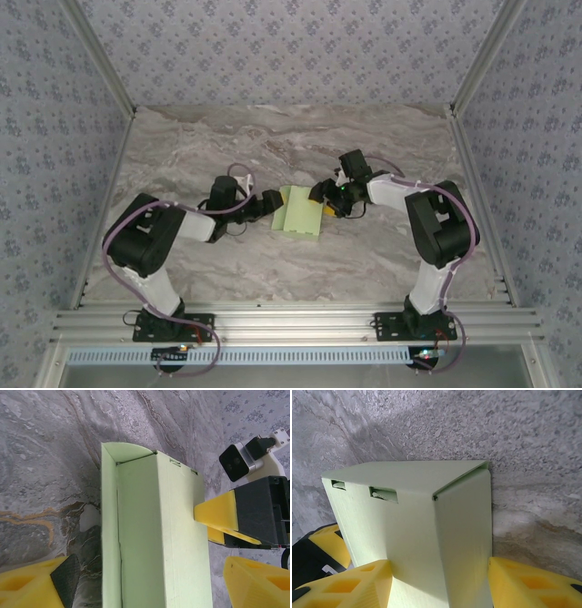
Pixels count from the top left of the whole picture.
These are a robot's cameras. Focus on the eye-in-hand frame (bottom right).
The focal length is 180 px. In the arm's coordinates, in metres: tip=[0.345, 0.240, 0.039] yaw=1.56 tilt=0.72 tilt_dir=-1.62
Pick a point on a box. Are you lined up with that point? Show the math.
Box: at (409, 521)
Going straight down, the gripper lands at: (439, 566)
Offset right in the picture ~ 0.000 m
Offset up in the picture ~ 0.035 m
Picture right, in the arm's axes = (cos(yaw), sin(yaw)) = (cos(1.56), sin(1.56)) = (0.011, 1.000)
Picture up, in the arm's axes = (-sin(yaw), cos(yaw)) = (-1.000, 0.011)
Move = offset right * picture right + offset up * picture up = 0.000 * (0.011, 1.000) + 0.035 * (-1.000, 0.011) = (-0.035, 0.000) m
Target = tip + move = (0.345, 0.240) + (-0.035, 0.000) = (0.310, 0.240) m
Length of the move = sqrt((-0.035)**2 + 0.000**2) = 0.035 m
Lined up (within 0.02 m)? 0.035 >= 0.02, so no
